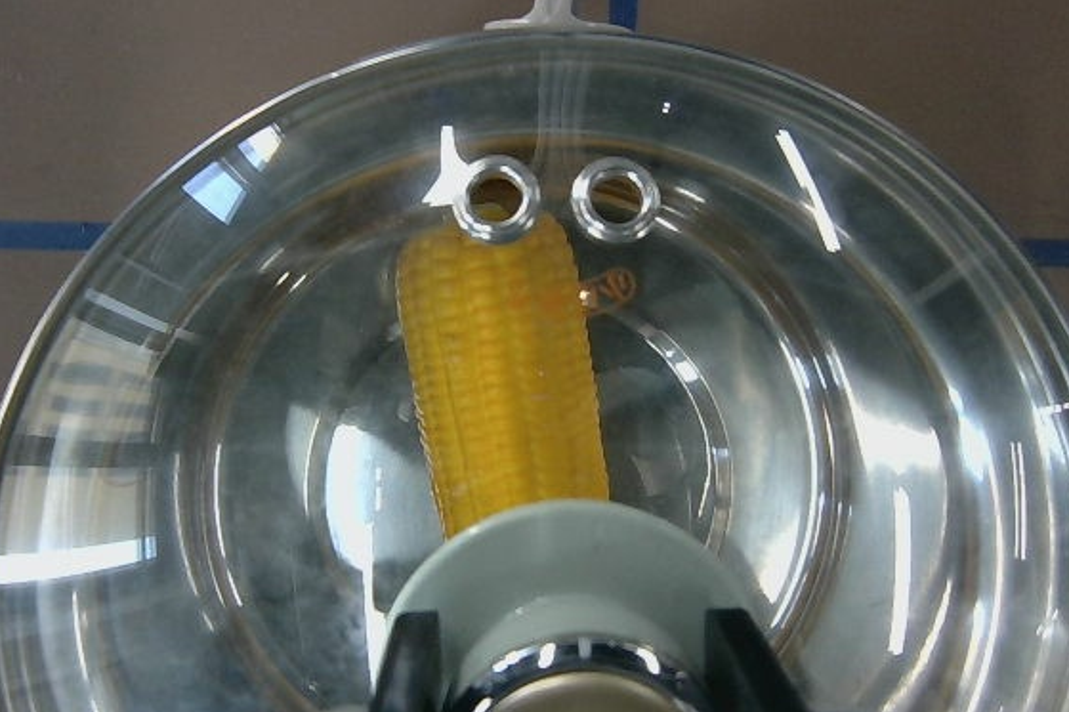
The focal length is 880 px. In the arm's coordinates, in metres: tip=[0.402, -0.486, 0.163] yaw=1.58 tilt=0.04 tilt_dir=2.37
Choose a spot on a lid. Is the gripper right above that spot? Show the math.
Lid: pixel (846, 388)
Where the gripper would land: (571, 658)
Error right in the picture ≈ 0.086 m
Error up in the picture ≈ 0.035 m
Picture right, in the arm's axes = (cos(yaw), sin(yaw)) = (cos(1.58), sin(1.58)) = (-0.009, 1.000)
Picture up, in the arm's axes = (-sin(yaw), cos(yaw)) = (-1.000, -0.009)
Move = error right × picture right + error up × picture up = 0.086 × (-0.009, 1.000) + 0.035 × (-1.000, -0.009) = (-0.036, 0.086) m
New position = tip + move = (0.402, -0.486) + (-0.036, 0.086) = (0.366, -0.400) m
Length of the move = √((-0.036)² + 0.086²) = 0.093 m
Lined up (within 0.02 m)? 0.093 ≥ 0.02, so no
